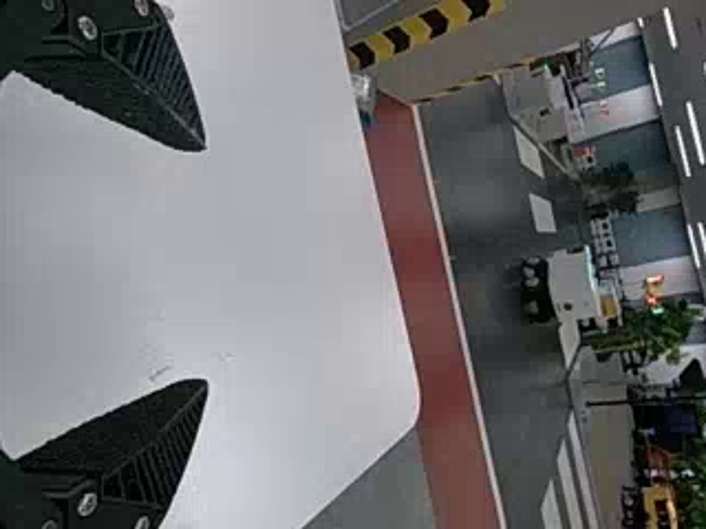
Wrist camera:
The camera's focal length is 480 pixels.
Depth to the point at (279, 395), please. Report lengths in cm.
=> I'd say 36.3 cm.
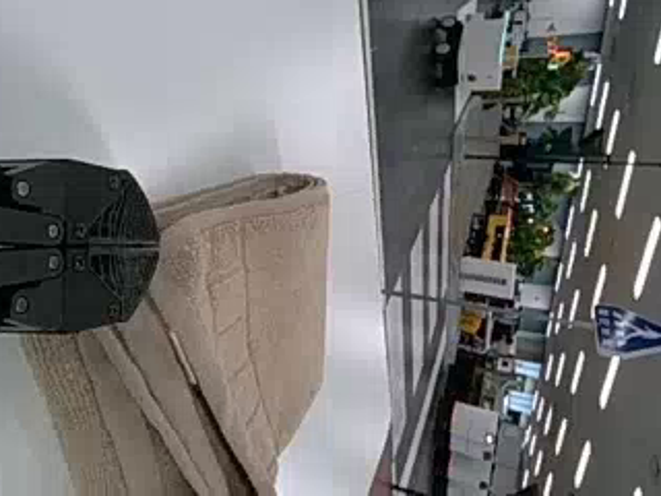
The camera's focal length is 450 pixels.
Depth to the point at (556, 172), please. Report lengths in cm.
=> I'd say 1159.0 cm.
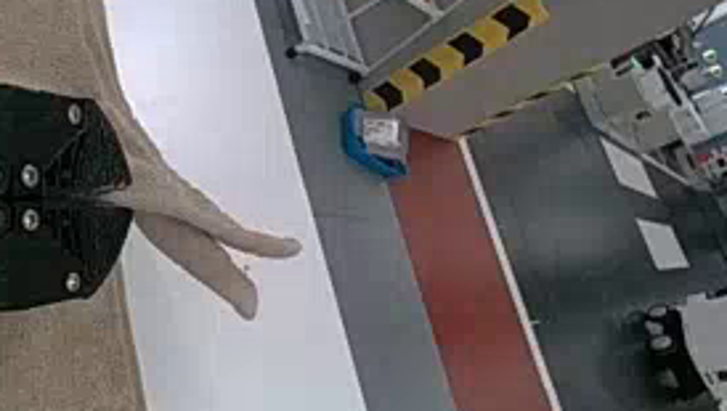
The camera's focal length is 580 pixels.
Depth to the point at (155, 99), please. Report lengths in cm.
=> I'd say 45.3 cm.
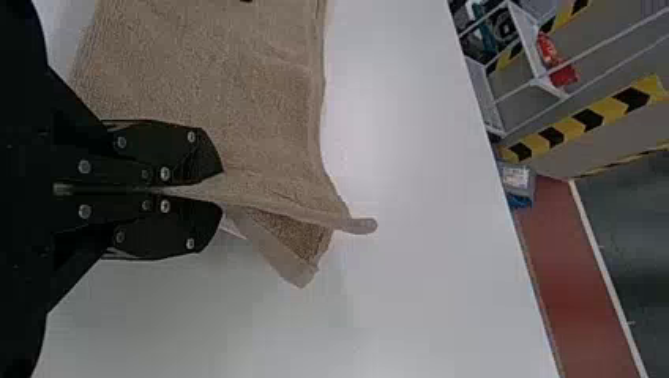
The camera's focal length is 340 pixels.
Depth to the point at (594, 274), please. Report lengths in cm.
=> I'd say 230.5 cm.
